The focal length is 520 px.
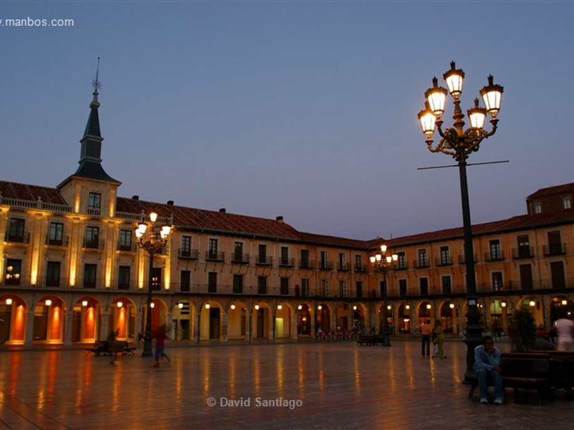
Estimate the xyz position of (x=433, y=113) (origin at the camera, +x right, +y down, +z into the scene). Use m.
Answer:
(3.20, -2.21, 11.28)

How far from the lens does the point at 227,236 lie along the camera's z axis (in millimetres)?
43741

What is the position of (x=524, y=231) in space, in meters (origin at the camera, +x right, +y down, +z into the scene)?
(19.14, 1.38, 41.72)

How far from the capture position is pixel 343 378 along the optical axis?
41.3ft

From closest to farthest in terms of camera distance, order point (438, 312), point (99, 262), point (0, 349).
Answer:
point (0, 349) → point (99, 262) → point (438, 312)

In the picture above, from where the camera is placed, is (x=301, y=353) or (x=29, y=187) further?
(x=29, y=187)

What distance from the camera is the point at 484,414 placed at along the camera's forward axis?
7466 millimetres

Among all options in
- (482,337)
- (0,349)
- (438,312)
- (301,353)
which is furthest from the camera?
(438,312)

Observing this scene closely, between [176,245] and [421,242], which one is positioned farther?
[421,242]

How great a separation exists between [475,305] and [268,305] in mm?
35127

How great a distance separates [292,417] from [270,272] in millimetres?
38403

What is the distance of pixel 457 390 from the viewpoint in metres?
9.99

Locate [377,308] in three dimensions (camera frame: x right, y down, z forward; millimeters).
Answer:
(8982, 9367, 51610)

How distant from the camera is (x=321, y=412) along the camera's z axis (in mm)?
7872

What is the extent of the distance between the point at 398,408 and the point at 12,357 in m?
19.6

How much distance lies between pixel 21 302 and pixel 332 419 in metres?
33.4

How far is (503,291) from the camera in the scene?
41.7 metres

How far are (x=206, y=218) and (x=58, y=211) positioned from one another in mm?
12761

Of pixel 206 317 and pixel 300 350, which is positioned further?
pixel 206 317

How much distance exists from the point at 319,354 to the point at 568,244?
1010 inches

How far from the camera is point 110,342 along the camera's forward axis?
827 inches

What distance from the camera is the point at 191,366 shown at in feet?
54.0

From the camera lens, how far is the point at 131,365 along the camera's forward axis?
17.1 meters
